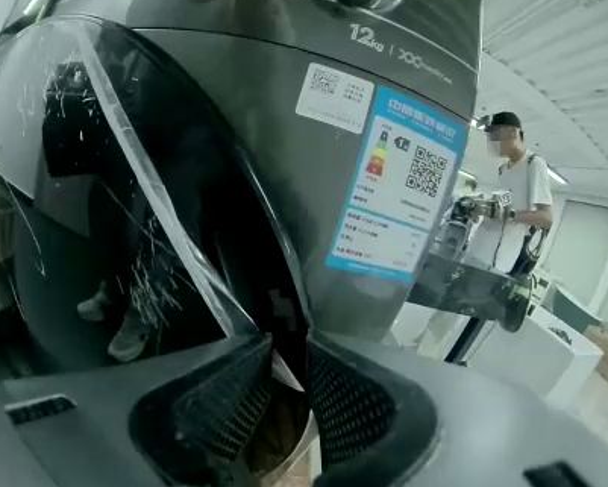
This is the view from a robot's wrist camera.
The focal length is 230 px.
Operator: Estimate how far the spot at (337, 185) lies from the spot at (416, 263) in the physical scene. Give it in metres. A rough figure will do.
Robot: I get 0.07 metres.
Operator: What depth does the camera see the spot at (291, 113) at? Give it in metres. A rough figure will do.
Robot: 0.11 metres.
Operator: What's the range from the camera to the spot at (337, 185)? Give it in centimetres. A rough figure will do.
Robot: I'd say 12 centimetres.
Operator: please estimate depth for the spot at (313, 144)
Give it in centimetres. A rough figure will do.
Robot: 12 centimetres.
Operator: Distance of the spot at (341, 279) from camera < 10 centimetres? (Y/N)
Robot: N
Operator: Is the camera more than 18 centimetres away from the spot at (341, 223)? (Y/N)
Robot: N
